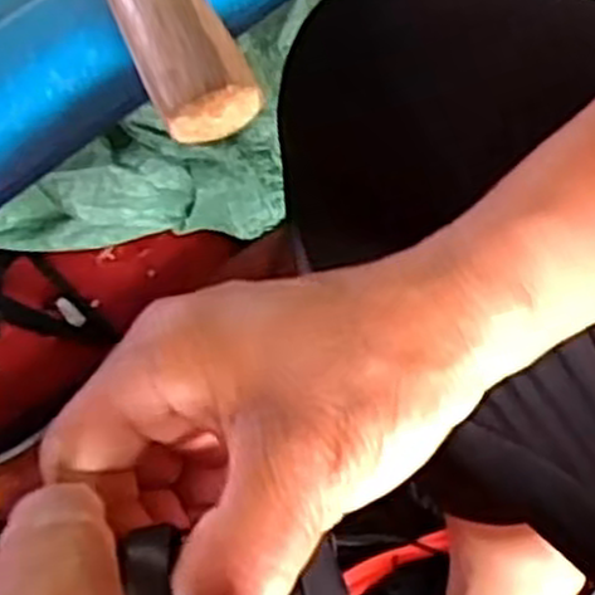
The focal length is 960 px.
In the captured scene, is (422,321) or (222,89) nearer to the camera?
(422,321)

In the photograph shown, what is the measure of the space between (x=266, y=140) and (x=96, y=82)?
0.496m

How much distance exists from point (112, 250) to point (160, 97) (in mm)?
610

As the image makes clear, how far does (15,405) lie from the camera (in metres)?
0.825

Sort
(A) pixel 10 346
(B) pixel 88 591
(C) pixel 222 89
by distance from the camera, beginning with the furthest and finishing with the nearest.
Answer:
1. (A) pixel 10 346
2. (C) pixel 222 89
3. (B) pixel 88 591

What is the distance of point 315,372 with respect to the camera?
21.1cm

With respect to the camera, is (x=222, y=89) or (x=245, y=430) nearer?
(x=245, y=430)

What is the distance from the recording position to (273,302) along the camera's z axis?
0.224m

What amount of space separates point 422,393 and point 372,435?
0.014 m

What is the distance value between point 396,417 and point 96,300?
0.641 meters

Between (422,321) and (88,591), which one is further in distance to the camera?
(422,321)

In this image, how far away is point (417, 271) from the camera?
0.734ft

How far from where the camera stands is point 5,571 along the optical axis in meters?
0.168

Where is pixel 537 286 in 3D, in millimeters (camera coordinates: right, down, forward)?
(57, -3, 224)

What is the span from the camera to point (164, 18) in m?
0.253

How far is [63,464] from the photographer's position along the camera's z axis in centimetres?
23.2

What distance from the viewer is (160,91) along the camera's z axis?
24.5 centimetres

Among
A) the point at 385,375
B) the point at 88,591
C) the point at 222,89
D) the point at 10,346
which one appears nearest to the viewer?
the point at 88,591

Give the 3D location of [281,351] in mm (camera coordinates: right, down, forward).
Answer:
(-3, 11, 215)

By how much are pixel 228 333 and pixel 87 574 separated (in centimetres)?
6.8

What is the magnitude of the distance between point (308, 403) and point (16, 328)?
65.4cm

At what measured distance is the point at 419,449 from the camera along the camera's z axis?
0.714ft

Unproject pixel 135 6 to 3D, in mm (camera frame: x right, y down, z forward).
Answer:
(-43, -78, 257)
